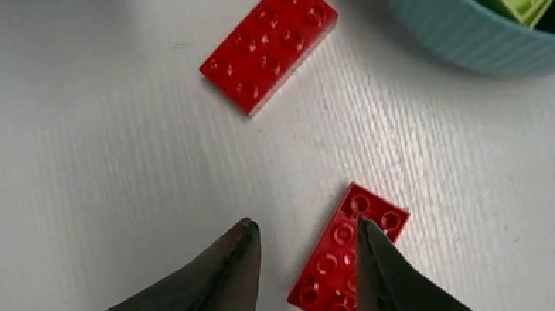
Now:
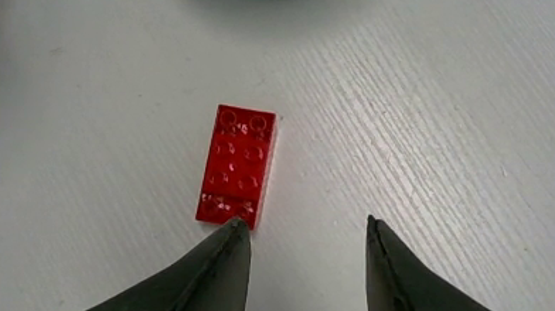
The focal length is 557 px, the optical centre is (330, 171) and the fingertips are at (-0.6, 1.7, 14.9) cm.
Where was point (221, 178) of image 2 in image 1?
[331, 267]
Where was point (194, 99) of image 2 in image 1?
[318, 155]
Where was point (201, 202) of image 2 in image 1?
[300, 284]
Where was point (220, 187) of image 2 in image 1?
[326, 278]
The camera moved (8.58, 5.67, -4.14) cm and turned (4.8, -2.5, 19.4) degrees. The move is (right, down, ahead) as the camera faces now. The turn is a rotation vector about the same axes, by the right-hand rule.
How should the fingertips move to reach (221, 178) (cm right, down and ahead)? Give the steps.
Match in image 1: (331, 267)
Lens distortion: small
Without the rotation = (331, 267) rotated by (-4.8, 2.5, -19.4) degrees = (396, 305)
Parallax in x = 396 − 221 = 175 px
Pixels from centre = 396 − 330 = 66 px
Depth = (focal length × move right − pixels from centre × move ahead) / parallax = (557 × 8.58 − 66 × (-4.14)) / 175 = (4779.06 − (-273.24)) / 175 = 5052.3 / 175 = 28.9 cm
Right of the camera = (x − centre x) × depth / focal length = (221 − 330) × 28.9 / 557 = -5.7 cm
Down from the camera = (y − centre y) × depth / focal length = (178 − 171) × 28.9 / 557 = 0.4 cm
From the fingertips = (right, down, depth) − fingertips = (-5.7, 0.4, 28.9) − (-0.6, 1.7, 14.9) = (-5.1, -1.3, 14.0) cm
Between the fingers? no
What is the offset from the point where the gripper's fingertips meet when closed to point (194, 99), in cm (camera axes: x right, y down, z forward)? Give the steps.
Match in image 1: (318, 155)
Lens distortion: small
Without the rotation = (318, 155) rotated by (-4.8, 2.5, -19.4) degrees = (345, 202)
Parallax in x = 345 − 194 = 151 px
Pixels from centre = 345 − 330 = 15 px
Depth = (focal length × move right − pixels from centre × move ahead) / parallax = (557 × 8.58 − 15 × (-4.14)) / 151 = (4779.06 − (-62.1)) / 151 = 4841.16 / 151 = 32.1 cm
Right of the camera = (x − centre x) × depth / focal length = (194 − 330) × 32.1 / 557 = -7.8 cm
Down from the camera = (y − centre y) × depth / focal length = (99 − 171) × 32.1 / 557 = -4.1 cm
From the fingertips = (right, down, depth) − fingertips = (-7.8, -4.1, 32.1) − (-0.6, 1.7, 14.9) = (-7.2, -5.8, 17.2) cm
Between the fingers? no
